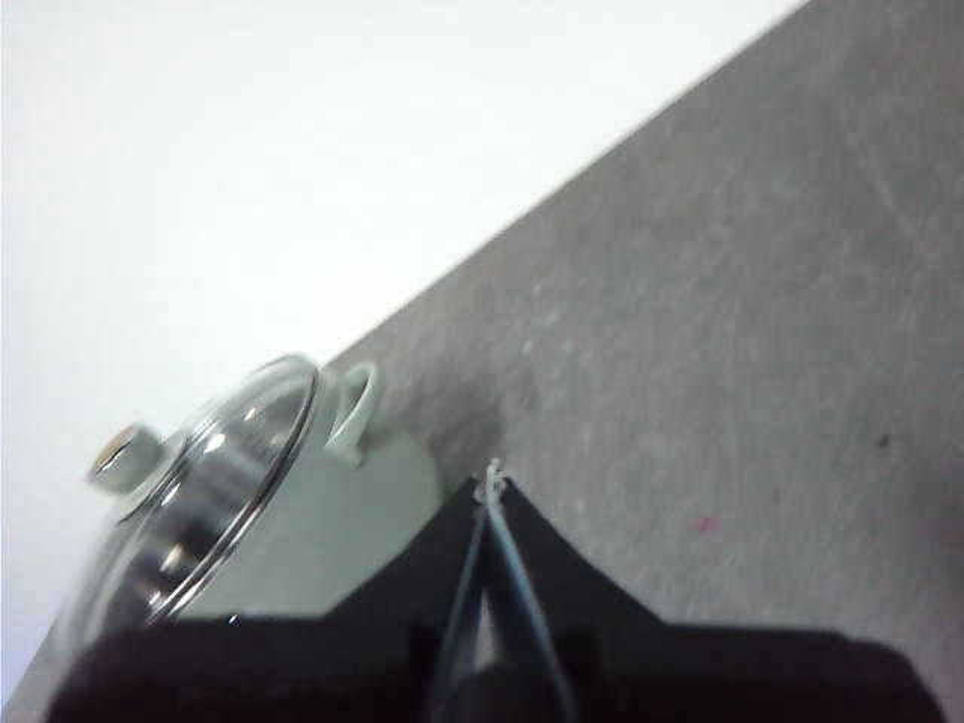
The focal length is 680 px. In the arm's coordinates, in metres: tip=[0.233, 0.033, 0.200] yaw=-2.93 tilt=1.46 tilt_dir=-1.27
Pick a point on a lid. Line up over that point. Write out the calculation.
Lid: pixel (204, 482)
Going straight down, the gripper lands: below the image
Offset right in the image ~ -0.300 m
Offset up in the image ~ 0.271 m
Image right, in the arm's axes = (cos(yaw), sin(yaw)) = (cos(-2.93), sin(-2.93)) = (-0.978, -0.210)
Image up, in the arm's axes = (-sin(yaw), cos(yaw)) = (0.210, -0.978)
Move = offset right * image right + offset up * image up = -0.300 * (-0.978, -0.210) + 0.271 * (0.210, -0.978) = (0.350, -0.202) m
New position = tip + move = (0.233, 0.033) + (0.350, -0.202) = (0.583, -0.169) m
Length of the move = sqrt(0.350**2 + (-0.202)**2) = 0.404 m
Lined up already (within 0.02 m)? 0.404 >= 0.02, so no
